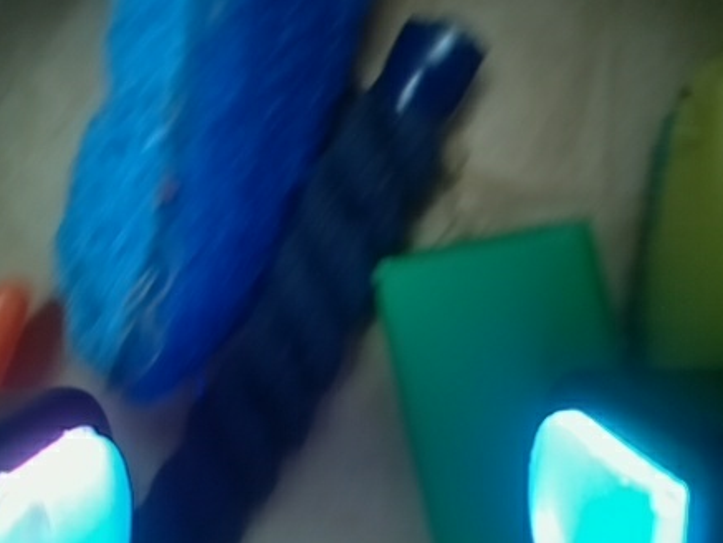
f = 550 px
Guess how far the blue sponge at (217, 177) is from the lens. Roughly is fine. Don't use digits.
Sixty-two millimetres
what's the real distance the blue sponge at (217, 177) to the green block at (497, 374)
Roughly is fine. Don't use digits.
Forty-four millimetres
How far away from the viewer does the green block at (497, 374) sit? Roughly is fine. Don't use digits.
Seventy-four millimetres
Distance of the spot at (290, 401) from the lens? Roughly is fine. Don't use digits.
Seventy-eight millimetres
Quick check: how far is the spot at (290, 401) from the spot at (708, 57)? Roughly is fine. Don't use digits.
Eighty-three millimetres
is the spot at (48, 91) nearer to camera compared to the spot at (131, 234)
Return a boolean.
False
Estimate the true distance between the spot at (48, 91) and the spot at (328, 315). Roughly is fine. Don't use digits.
Sixty-four millimetres
